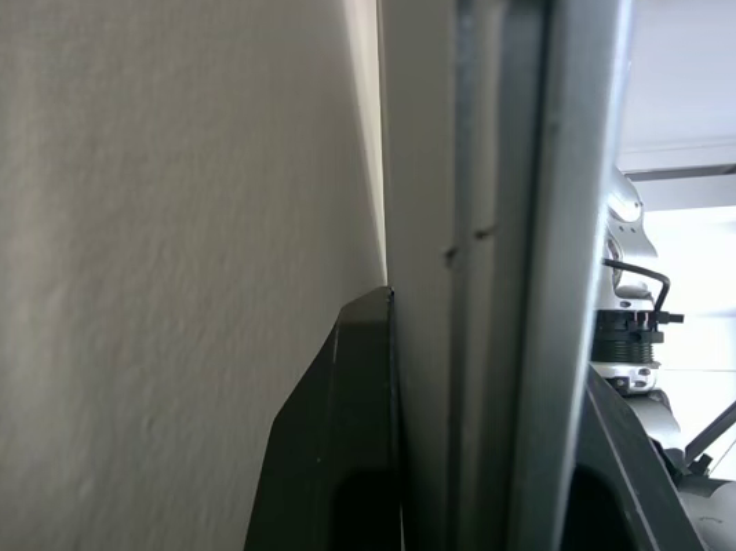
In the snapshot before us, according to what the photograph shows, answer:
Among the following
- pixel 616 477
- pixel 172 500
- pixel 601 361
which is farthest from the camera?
pixel 601 361

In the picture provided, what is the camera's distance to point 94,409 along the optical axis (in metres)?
0.07

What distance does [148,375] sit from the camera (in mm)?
81

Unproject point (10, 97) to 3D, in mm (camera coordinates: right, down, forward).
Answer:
(-42, -21, 64)

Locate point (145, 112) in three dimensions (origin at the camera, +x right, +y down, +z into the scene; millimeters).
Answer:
(-34, -25, 84)

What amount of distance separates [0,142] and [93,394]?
0.03 meters

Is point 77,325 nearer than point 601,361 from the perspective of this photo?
Yes

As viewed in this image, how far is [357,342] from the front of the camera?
7.4 centimetres

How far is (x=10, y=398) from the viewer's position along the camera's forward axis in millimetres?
63

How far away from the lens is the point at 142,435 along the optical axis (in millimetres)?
79

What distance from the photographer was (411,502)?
0.06m

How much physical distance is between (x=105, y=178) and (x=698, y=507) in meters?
0.39

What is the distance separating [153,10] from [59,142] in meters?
0.03

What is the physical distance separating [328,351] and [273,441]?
0.01 m

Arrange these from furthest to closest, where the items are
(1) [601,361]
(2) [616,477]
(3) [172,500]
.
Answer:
(1) [601,361]
(3) [172,500]
(2) [616,477]

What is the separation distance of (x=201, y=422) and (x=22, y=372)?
3.1 cm

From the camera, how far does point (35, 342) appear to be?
6.6cm

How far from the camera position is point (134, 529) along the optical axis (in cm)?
7.7

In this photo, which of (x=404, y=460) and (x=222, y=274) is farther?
(x=222, y=274)

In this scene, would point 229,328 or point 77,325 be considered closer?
point 77,325

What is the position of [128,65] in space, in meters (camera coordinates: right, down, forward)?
(-0.036, -0.031, 0.081)

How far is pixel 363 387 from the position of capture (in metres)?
0.07

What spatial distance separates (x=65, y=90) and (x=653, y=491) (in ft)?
0.28
